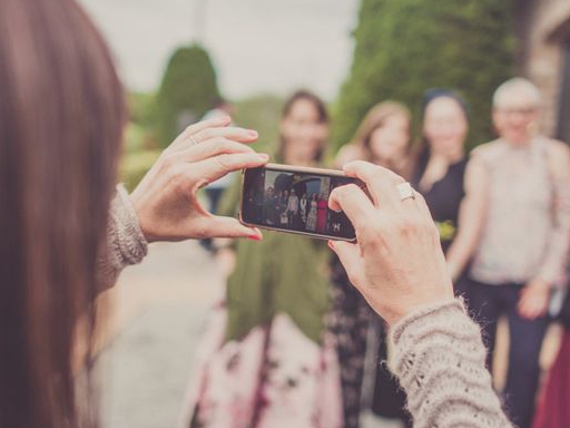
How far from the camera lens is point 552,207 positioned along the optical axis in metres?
3.06

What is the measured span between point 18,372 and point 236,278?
2.17 meters

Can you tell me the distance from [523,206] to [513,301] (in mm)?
524

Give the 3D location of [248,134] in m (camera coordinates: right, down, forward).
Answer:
(-0.08, -0.17, 1.19)

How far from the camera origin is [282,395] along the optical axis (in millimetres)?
2693

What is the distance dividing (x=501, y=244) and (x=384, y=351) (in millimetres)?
972

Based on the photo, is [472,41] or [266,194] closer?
[266,194]

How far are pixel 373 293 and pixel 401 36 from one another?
545cm

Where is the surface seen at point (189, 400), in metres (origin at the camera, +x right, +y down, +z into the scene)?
(-0.47, 0.91, 2.75)

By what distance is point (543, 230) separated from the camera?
120 inches

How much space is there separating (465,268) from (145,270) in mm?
5699

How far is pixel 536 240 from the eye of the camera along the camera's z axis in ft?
9.93

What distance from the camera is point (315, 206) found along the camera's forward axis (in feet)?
3.84

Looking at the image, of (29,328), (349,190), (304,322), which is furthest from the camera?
(304,322)

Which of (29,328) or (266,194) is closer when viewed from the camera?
(29,328)

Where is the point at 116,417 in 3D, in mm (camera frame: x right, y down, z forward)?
(-1041, 1255, 3470)

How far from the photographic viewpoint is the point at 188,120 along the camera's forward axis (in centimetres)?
1582

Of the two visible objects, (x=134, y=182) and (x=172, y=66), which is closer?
(x=134, y=182)

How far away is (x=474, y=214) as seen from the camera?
112 inches

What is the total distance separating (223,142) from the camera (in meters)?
1.14

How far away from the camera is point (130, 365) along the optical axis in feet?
14.2

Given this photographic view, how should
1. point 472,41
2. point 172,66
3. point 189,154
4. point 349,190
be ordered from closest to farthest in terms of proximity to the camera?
point 349,190
point 189,154
point 472,41
point 172,66

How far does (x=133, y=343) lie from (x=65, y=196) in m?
4.46
